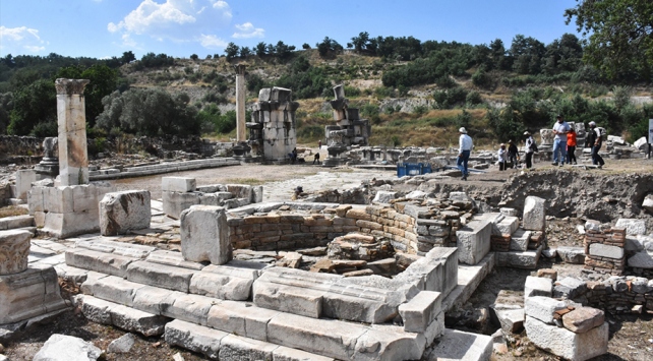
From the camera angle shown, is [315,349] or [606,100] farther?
[606,100]

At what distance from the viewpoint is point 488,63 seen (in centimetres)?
6278

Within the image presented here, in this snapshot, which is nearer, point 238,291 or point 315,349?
point 315,349

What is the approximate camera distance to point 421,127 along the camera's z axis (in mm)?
39469

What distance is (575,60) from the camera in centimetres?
6047

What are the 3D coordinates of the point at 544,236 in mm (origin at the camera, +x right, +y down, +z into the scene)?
(3479, 892, 8391)

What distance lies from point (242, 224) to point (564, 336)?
17.0ft

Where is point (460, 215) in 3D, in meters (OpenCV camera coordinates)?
(2.08, 0.54, 8.17)

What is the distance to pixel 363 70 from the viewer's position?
72.6 meters

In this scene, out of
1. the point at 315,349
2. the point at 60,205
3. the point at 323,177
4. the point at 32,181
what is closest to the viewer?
the point at 315,349

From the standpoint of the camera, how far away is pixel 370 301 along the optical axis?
15.6 ft

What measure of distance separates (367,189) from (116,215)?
6821 millimetres

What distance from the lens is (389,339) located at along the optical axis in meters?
4.31

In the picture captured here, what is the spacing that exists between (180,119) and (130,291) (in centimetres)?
2876

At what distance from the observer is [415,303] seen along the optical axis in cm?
459

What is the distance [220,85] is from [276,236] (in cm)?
6311

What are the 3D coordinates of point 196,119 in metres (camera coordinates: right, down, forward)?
(-8.46, -3.98, 34.34)

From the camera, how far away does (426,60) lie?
66.4 metres

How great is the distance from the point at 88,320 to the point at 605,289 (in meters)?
6.10

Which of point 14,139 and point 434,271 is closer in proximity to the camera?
point 434,271

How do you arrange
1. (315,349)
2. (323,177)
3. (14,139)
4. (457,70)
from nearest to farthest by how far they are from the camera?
(315,349) < (323,177) < (14,139) < (457,70)

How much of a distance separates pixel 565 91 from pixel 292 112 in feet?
119

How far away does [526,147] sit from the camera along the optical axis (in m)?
14.8
